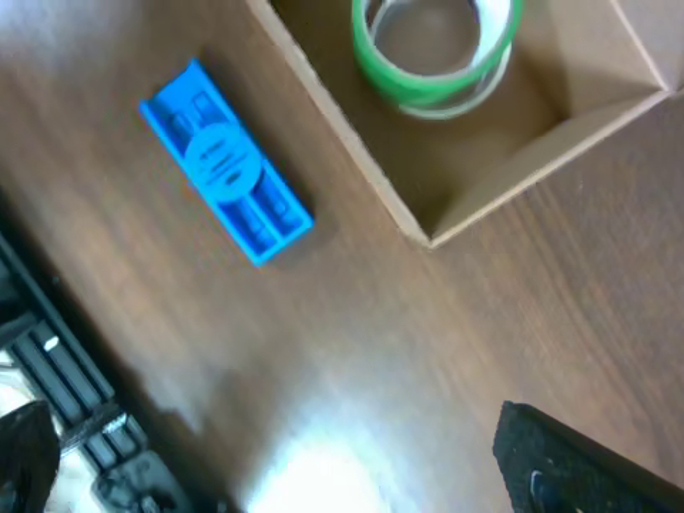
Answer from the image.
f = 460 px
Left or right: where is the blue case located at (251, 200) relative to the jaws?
It's left for the blue case located at (251, 200).

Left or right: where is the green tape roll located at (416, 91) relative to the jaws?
It's right for the green tape roll located at (416, 91).

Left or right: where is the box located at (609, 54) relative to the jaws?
It's right for the box located at (609, 54).

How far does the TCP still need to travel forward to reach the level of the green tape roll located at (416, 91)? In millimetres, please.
237 millimetres more.

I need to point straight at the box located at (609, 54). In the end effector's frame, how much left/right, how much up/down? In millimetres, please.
To line the gripper up with the box located at (609, 54) in its own frame, it should move 169 millimetres to the right and 67 millimetres up.

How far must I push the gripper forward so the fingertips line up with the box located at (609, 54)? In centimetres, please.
Around 18.9 centimetres to go.

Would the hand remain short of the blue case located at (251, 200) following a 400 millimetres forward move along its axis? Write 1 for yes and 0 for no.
0

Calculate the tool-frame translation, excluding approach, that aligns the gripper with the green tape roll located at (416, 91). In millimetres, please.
To center the green tape roll located at (416, 91) on the tool axis, the gripper moves 84 millimetres to the right and 44 millimetres up.

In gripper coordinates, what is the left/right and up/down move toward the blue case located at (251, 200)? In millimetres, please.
To line the gripper up with the blue case located at (251, 200) in its own frame, it should move 22 millimetres to the left and 29 millimetres down.

